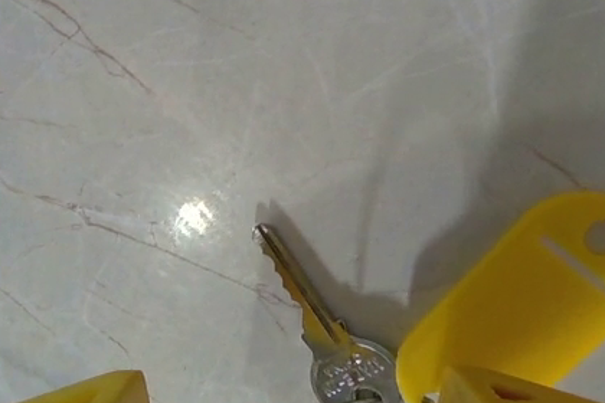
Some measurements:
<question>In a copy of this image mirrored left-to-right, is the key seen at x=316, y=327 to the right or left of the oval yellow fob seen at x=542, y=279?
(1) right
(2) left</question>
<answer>1</answer>
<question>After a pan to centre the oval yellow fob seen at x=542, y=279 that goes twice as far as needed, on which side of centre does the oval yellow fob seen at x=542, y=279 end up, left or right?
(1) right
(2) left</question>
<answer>2</answer>
